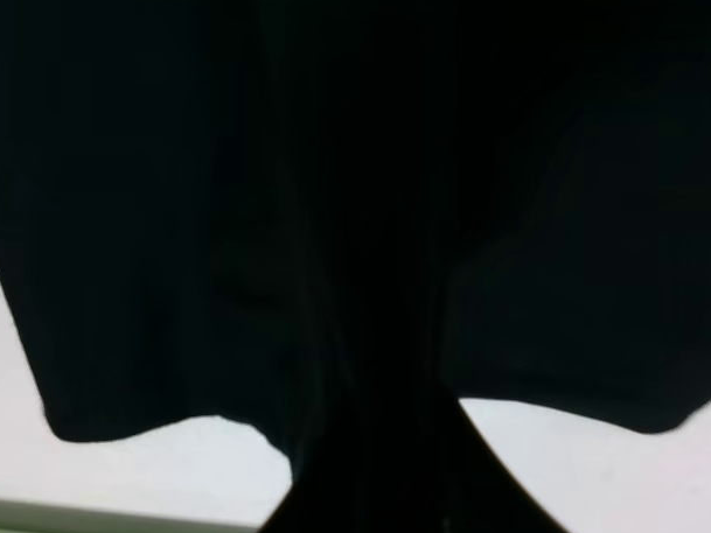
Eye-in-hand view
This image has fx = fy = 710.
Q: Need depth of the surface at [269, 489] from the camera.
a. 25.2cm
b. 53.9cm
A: a
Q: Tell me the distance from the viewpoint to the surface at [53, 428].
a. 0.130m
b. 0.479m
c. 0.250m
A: c
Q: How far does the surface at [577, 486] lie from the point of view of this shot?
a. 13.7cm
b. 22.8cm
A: b
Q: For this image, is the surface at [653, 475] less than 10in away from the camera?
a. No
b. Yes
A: b
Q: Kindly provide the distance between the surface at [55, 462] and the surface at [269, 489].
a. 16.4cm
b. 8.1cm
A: b
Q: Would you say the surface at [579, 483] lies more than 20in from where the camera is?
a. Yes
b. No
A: b
